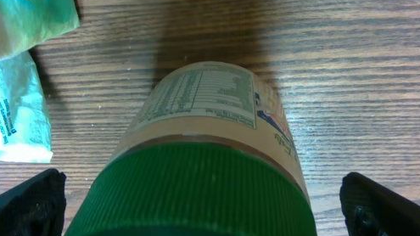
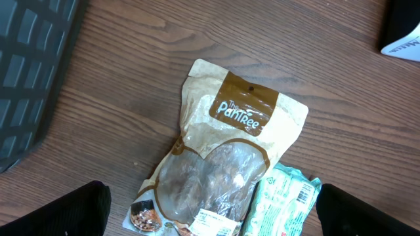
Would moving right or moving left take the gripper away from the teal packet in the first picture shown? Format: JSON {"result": "right"}
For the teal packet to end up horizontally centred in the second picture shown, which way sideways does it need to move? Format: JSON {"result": "left"}
